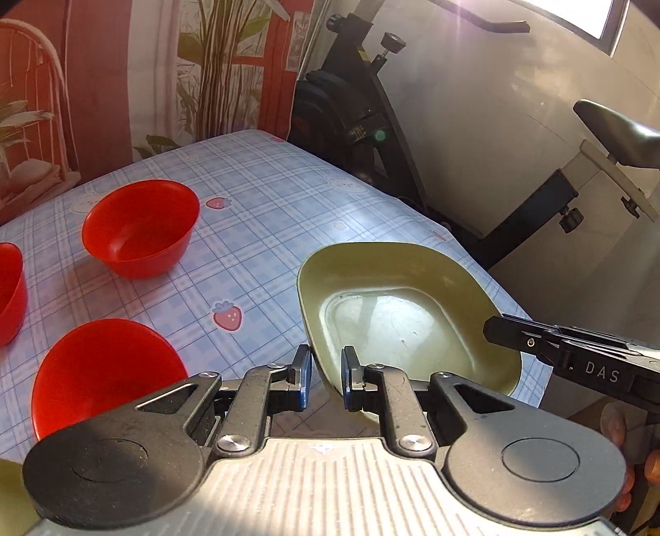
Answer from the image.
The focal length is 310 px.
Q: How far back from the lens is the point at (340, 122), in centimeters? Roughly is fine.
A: The depth is 71 cm.
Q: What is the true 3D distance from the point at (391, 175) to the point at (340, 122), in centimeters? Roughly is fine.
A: 19 cm
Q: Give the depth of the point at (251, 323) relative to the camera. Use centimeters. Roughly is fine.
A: 26 cm from the camera.
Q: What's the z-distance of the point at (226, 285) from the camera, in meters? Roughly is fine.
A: Around 0.28 m.
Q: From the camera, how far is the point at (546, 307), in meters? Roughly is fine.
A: Somewhere near 0.80 m.
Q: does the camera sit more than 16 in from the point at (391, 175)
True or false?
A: True
